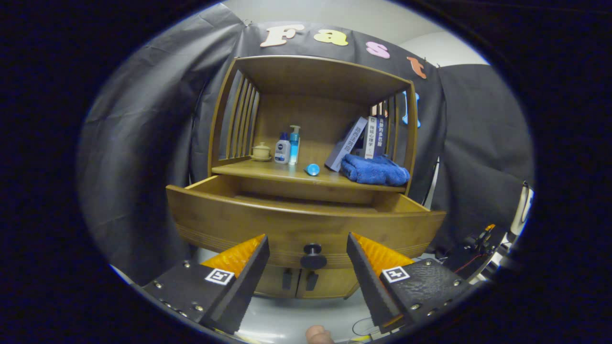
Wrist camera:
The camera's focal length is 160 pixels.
what is distance of the cup at x=311, y=169 to the camera
(Unit: centimetres) A rough figure will do. Just the number.
40
what is distance of the blue towel at x=375, y=171 to the camera
(Unit: centimetres) A rough figure will do. Just the number.
37
what is distance of point x=383, y=234 to the camera
(Unit: centimetres) A rough figure will do. Just the number.
21
what is distance of point x=329, y=93 to the camera
(Unit: centimetres) A rough figure will do. Just the number.
58
what is distance of point x=426, y=245 to the camera
(Unit: centimetres) A rough figure will do. Just the number.
23
what is distance of point x=230, y=72 to the camera
(Unit: centimetres) A rough figure will do. Just the number.
29
I need to know which of point x=217, y=261 and point x=227, y=235 is farther from the camera.
point x=227, y=235
Give me the depth of point x=430, y=240. (Unit: centimetres) A rough figure will do. Just the number.
23
